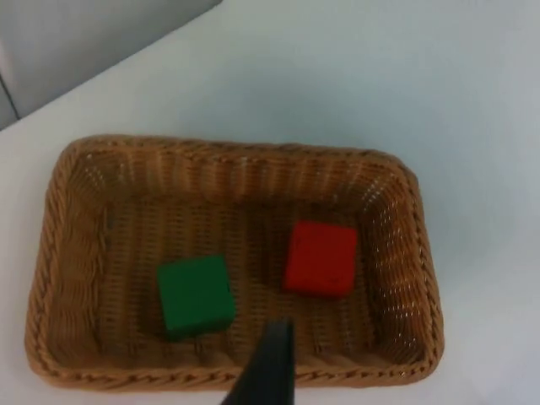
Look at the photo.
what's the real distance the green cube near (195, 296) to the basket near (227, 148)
They're about 12.6 centimeters apart.
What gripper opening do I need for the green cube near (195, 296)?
Close to 5.0 centimeters.
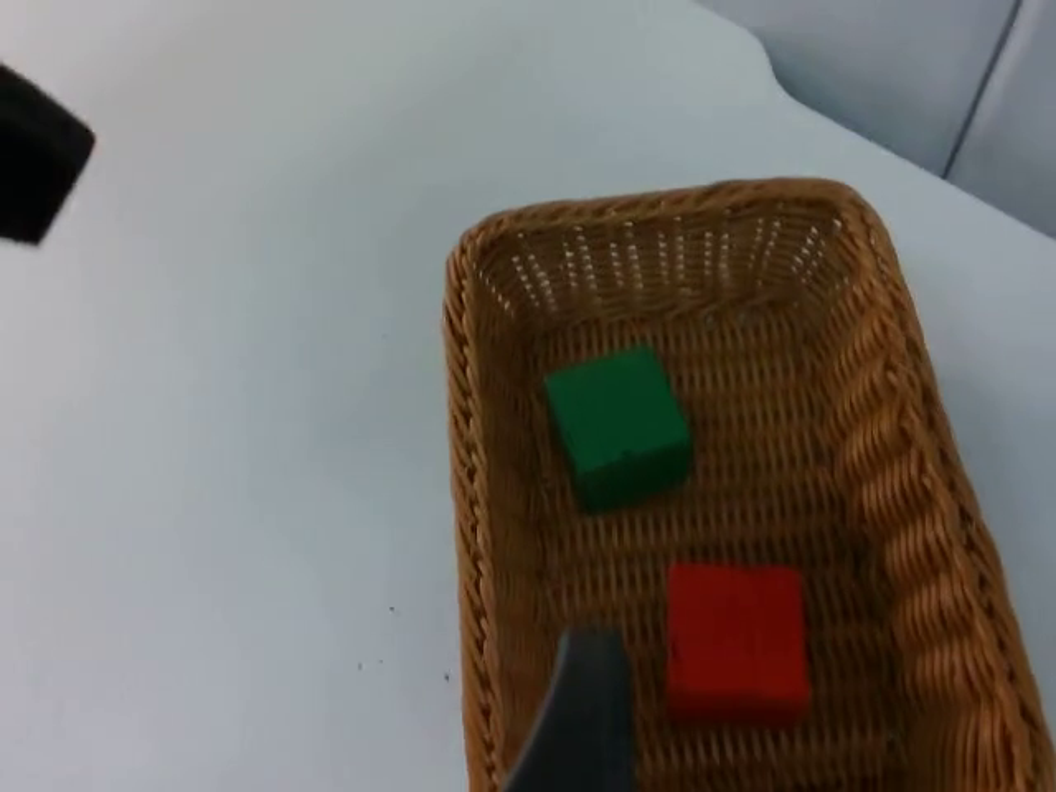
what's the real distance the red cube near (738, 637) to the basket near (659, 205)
They're about 20.1 centimeters apart.
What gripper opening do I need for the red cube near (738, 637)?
Close to 4.8 centimeters.
